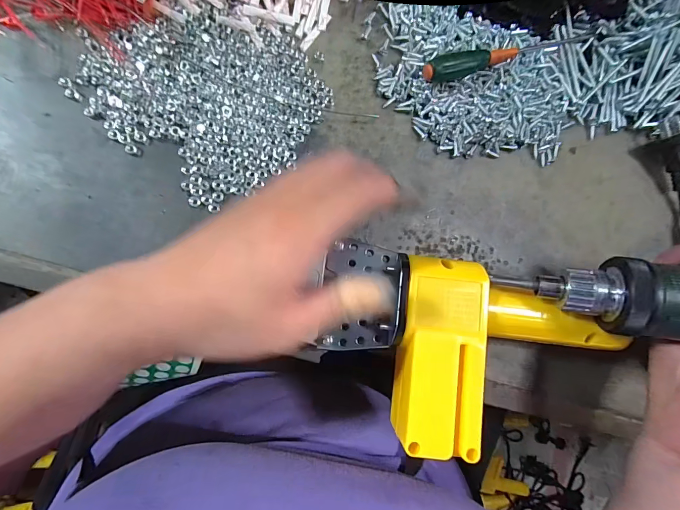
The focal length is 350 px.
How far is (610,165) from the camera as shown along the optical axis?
0.969 feet

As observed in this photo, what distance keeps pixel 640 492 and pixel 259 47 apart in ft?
1.219

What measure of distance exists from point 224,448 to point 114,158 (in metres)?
0.196

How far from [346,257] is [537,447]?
47.96 inches

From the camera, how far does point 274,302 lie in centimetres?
15.7

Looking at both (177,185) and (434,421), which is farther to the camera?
(177,185)

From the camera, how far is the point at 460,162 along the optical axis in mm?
271

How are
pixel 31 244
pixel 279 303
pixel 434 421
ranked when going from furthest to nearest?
pixel 31 244 > pixel 434 421 > pixel 279 303

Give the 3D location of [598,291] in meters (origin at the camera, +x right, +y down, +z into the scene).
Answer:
(0.139, 0.019, 0.186)

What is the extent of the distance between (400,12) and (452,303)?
0.741 feet

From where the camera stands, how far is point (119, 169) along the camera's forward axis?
0.763 feet

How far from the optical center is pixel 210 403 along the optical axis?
0.947ft

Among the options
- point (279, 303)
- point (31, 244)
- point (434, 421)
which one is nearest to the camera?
point (279, 303)

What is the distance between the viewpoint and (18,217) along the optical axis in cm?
22.1

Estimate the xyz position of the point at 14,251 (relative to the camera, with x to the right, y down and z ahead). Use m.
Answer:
(-0.206, -0.002, 0.220)

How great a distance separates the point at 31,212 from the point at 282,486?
0.226 meters

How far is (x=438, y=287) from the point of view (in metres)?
0.204

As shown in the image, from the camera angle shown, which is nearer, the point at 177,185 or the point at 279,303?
the point at 279,303

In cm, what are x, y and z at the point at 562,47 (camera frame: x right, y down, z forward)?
(17.8, -16.7, 27.9)

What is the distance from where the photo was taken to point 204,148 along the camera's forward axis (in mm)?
237

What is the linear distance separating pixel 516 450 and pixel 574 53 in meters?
1.181

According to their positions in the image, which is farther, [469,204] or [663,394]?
[469,204]

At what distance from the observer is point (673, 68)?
0.282 metres
